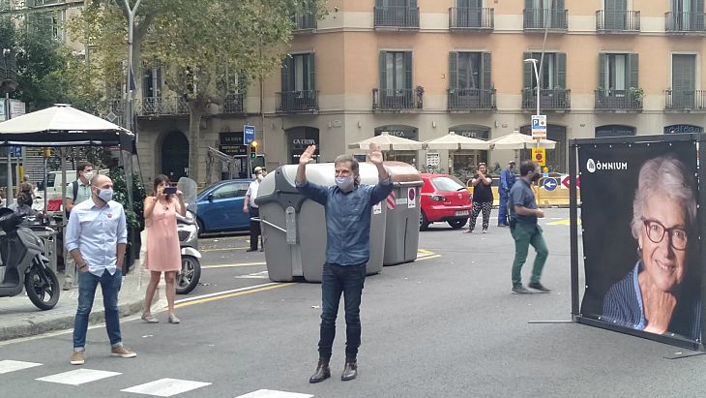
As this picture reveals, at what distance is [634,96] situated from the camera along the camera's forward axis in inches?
1745

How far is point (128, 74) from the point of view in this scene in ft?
84.0

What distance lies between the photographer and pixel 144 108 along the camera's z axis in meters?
47.1

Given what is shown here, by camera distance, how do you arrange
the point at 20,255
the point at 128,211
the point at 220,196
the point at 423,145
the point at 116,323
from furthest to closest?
the point at 423,145
the point at 220,196
the point at 128,211
the point at 20,255
the point at 116,323

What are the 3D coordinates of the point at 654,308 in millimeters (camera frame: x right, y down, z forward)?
(2913, 1057, 9273)

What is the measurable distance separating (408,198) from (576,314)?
704cm

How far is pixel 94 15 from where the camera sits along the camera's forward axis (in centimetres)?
3149

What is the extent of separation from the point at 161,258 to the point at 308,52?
1315 inches

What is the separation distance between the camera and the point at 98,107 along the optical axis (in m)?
47.0

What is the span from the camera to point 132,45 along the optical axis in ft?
92.7

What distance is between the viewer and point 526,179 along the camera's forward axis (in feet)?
42.4

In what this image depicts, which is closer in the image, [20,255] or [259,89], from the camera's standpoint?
[20,255]

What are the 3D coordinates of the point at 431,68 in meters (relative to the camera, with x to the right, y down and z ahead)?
(3.58, -5.93, 43.61)

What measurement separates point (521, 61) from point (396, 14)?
20.4 feet

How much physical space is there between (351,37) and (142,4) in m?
16.2

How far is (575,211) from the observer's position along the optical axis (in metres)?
10.5

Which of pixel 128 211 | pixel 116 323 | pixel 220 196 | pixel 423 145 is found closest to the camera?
pixel 116 323

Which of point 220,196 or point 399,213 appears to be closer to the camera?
point 399,213

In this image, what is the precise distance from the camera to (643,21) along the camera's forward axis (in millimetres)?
44799

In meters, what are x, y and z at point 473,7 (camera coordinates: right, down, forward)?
(5.49, -8.73, 43.76)

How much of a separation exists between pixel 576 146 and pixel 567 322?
194 cm

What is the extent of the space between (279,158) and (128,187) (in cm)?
2864

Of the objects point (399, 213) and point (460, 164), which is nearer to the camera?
point (399, 213)
